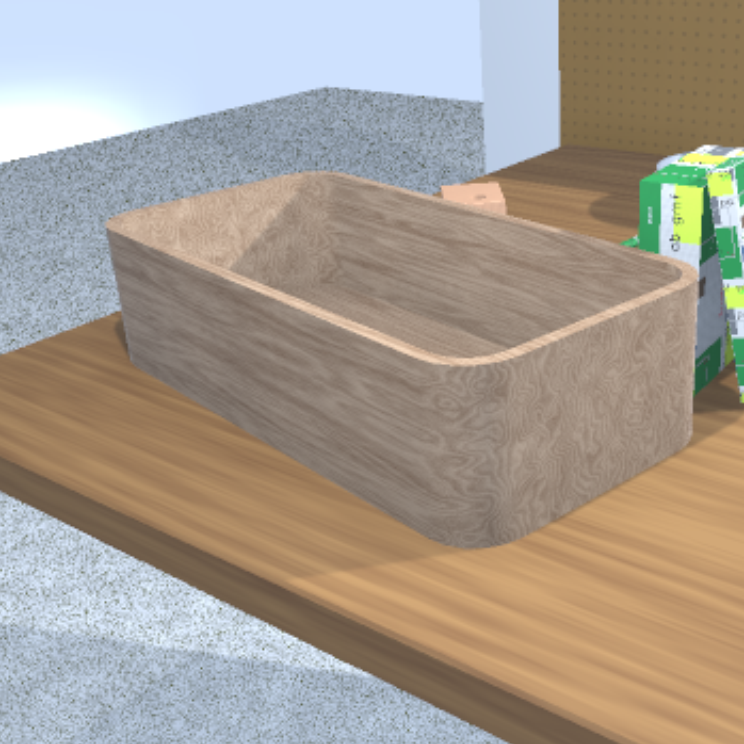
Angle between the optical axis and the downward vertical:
66 degrees
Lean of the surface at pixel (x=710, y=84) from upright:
0 degrees
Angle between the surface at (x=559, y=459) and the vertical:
0 degrees
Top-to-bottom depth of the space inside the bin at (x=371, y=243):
0.085 meters
